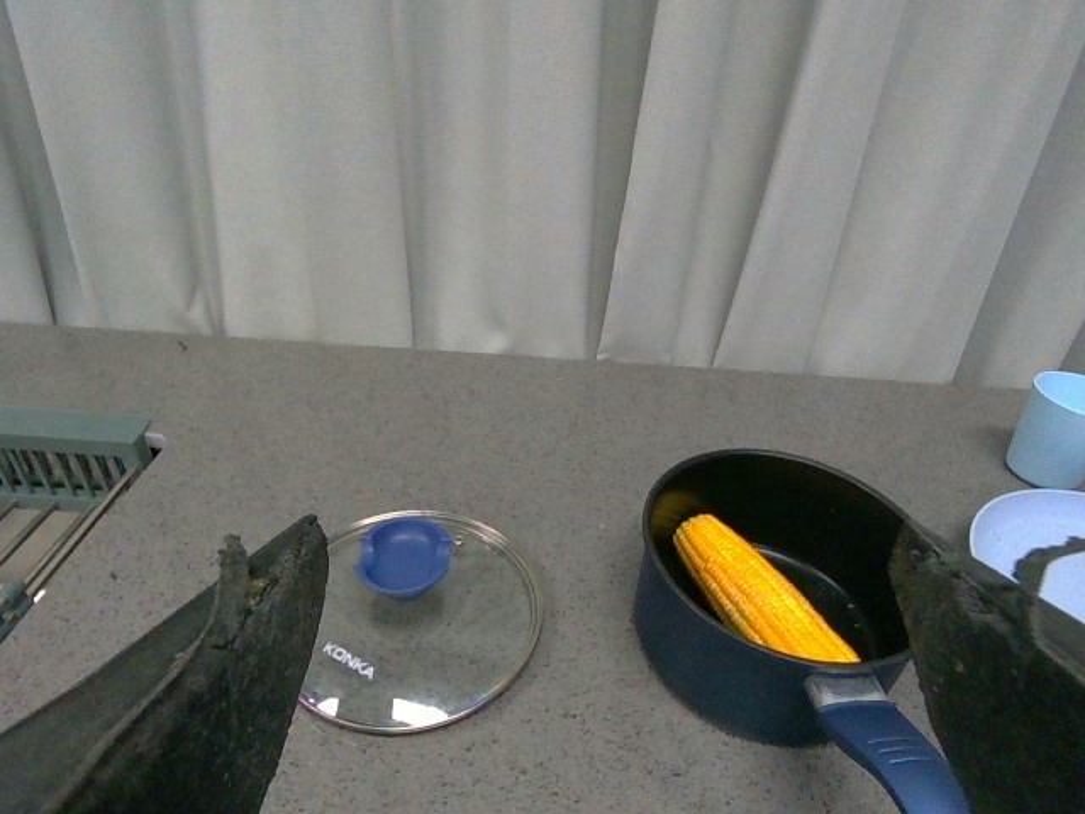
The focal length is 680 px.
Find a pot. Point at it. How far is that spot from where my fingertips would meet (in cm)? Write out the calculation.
Where the fingertips would meet: pixel (610, 541), depth ≈ 10.2 cm
Pot: pixel (826, 529), depth ≈ 45.1 cm
Forward = object depth - fingertip depth = 45.1 - 10.2 = 34.9 cm
Right of the fingertips ≈ 18.0 cm
Down from the fingertips ≈ 5.6 cm
Distance = √(forward² + right² + down²) = √(34.9² + 18.0² + 5.6²) = 39.7 cm
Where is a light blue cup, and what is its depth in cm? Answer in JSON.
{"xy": [1045, 457], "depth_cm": 57.4}
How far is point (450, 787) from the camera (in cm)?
34.2
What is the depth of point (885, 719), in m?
0.297
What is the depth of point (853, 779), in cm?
35.9
